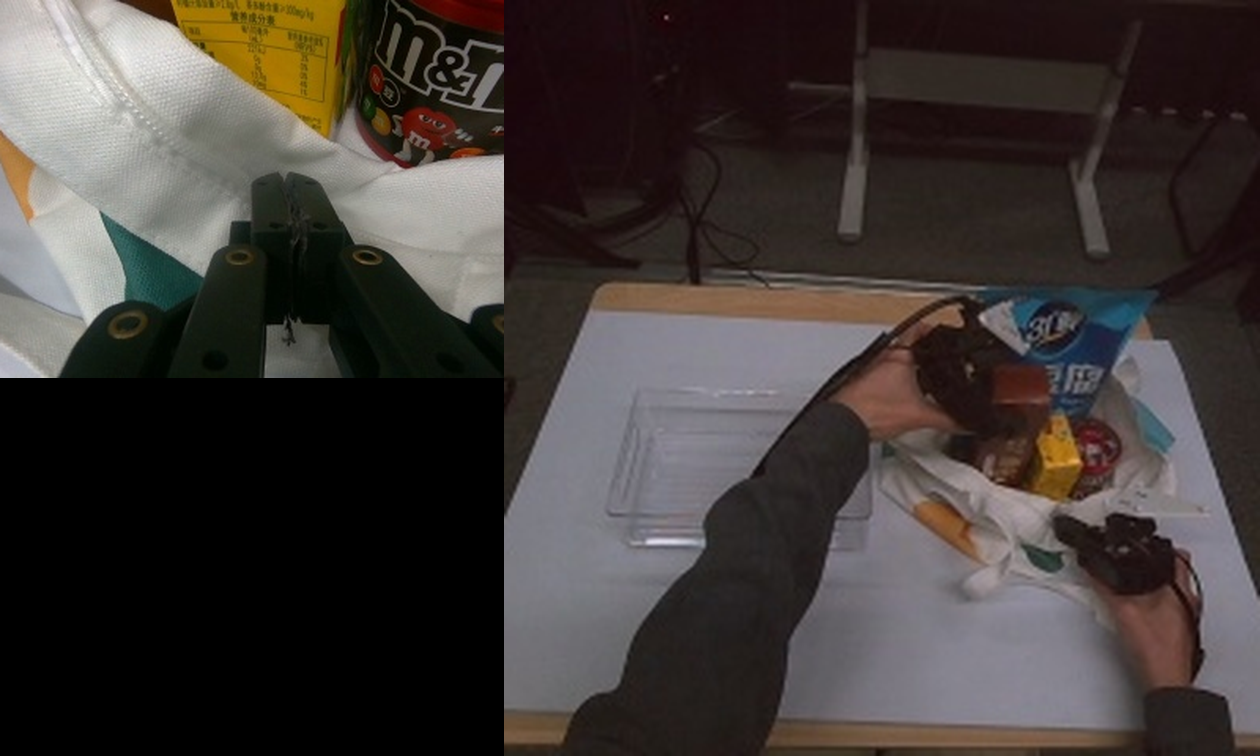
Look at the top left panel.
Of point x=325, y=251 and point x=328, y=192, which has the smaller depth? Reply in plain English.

Closer: point x=325, y=251

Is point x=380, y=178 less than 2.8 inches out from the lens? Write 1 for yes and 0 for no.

0

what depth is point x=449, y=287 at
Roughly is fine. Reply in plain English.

3 inches, roughly.

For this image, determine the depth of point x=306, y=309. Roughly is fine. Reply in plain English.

It's roughly 3 inches from the lens.

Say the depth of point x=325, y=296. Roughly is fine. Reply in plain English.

I'd estimate 3 inches.

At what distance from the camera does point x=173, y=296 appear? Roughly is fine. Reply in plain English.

The depth is 4 inches.

